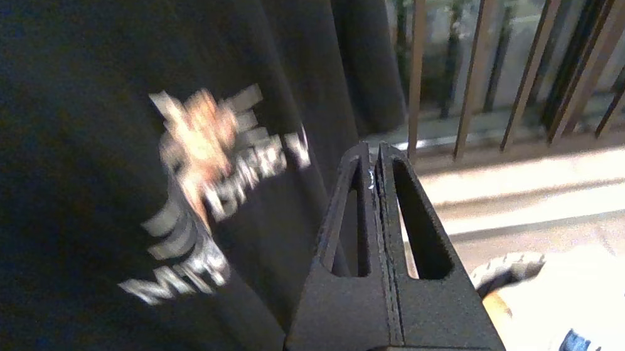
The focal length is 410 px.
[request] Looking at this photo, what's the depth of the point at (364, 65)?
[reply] approx. 40.2 centimeters
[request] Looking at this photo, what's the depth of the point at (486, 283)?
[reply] approx. 89.6 centimeters
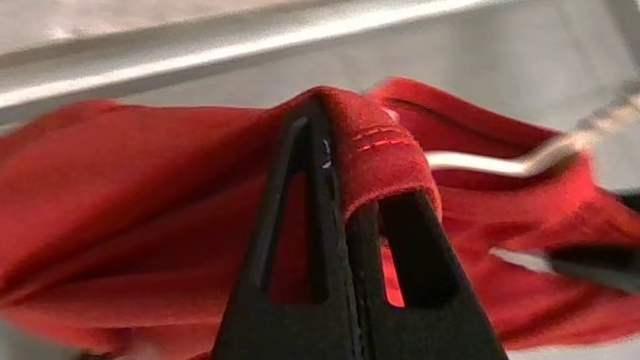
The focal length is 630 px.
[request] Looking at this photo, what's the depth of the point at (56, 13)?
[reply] approx. 71.3 centimeters
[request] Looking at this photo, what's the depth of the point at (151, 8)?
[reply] approx. 76.7 centimeters
